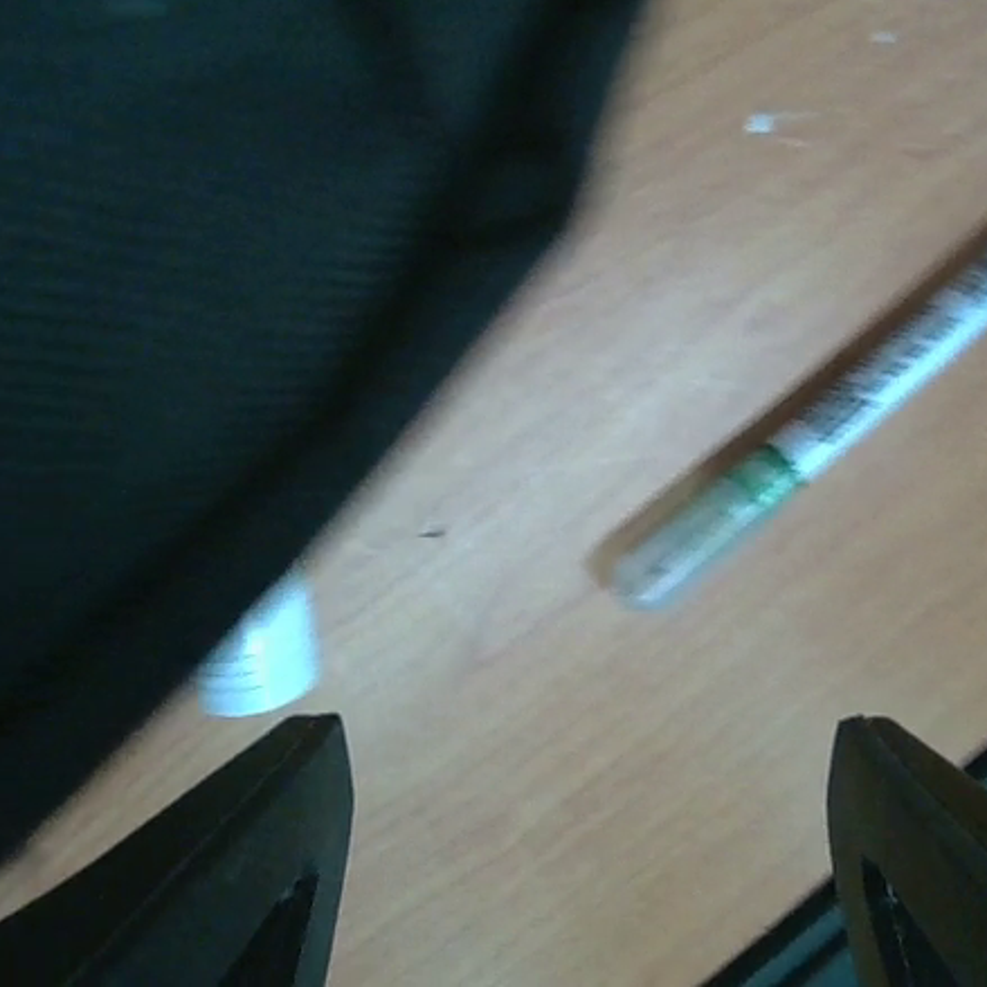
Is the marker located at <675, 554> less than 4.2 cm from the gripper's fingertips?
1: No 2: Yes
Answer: 1
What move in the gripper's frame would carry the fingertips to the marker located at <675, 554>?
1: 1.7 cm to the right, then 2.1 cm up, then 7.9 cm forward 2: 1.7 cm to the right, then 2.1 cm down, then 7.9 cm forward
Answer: 2
